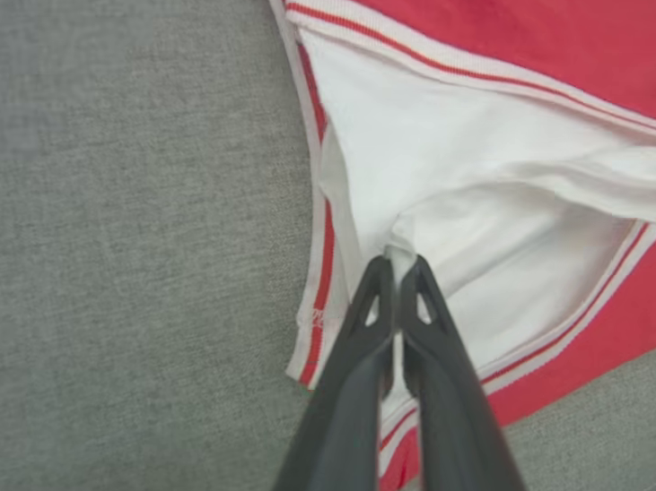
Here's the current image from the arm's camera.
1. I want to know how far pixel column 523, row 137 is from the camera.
Maybe 158 millimeters.
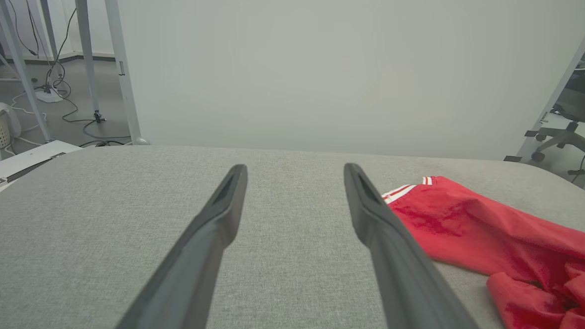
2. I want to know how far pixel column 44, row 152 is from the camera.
Maybe 635 millimeters.
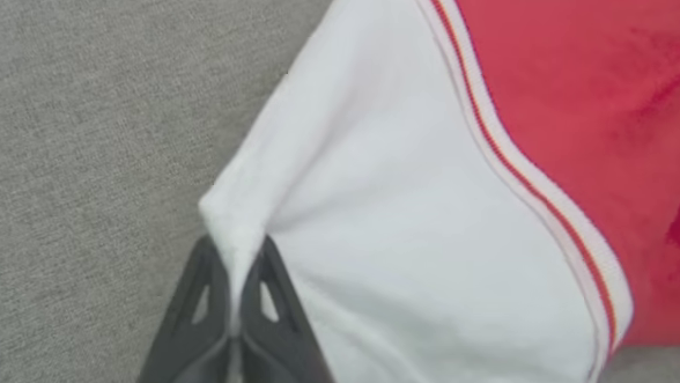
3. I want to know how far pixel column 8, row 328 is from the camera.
Maybe 157 millimeters.
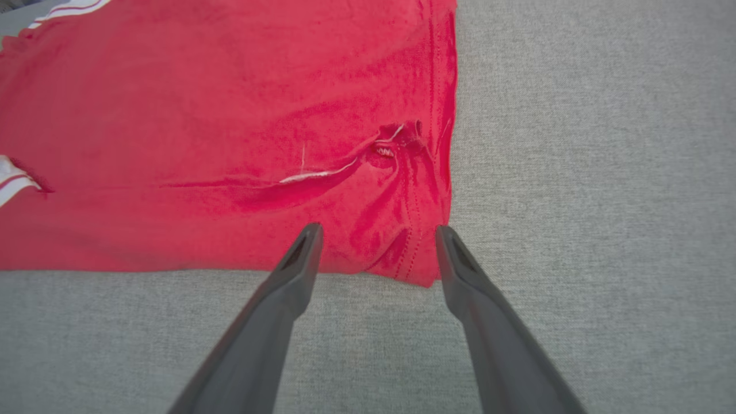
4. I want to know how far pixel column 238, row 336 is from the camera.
Maybe 64 millimeters.
